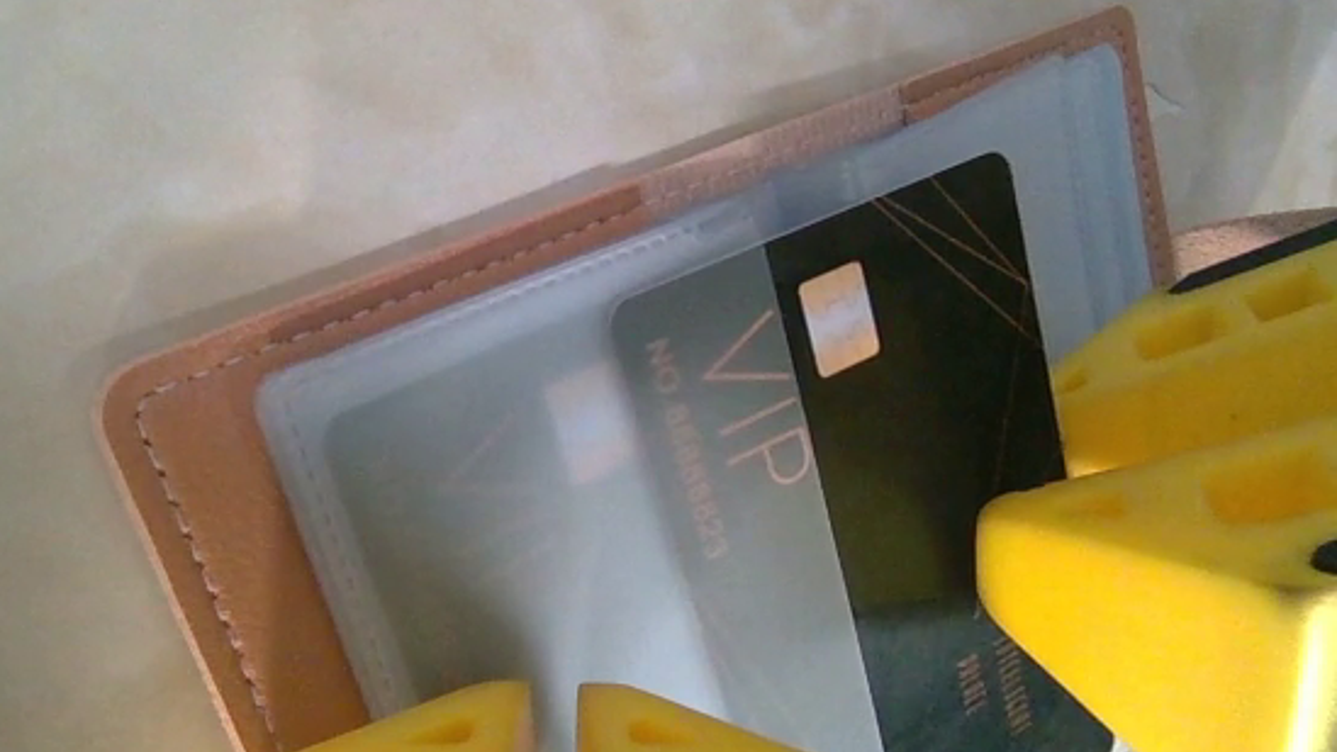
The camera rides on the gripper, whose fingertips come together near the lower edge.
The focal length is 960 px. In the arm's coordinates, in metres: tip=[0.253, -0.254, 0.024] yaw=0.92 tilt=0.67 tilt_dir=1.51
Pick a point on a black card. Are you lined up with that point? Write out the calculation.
Black card: at (875, 422)
Spot straight below the gripper: (490, 688)
Gap right in the image ≈ 0.042 m
Gap up in the image ≈ 0.029 m
Image right, in the arm's axes = (cos(yaw), sin(yaw)) = (cos(0.92), sin(0.92)) = (0.606, 0.796)
Image up, in the arm's axes = (-sin(yaw), cos(yaw)) = (-0.796, 0.606)
Move = gap right × image right + gap up × image up = 0.042 × (0.606, 0.796) + 0.029 × (-0.796, 0.606) = (0.002, 0.051) m
New position = tip + move = (0.253, -0.254) + (0.002, 0.051) = (0.255, -0.203) m
Distance to move = √(0.002² + 0.051²) = 0.051 m
Lined up (within 0.02 m)? 0.051 ≥ 0.02, so no
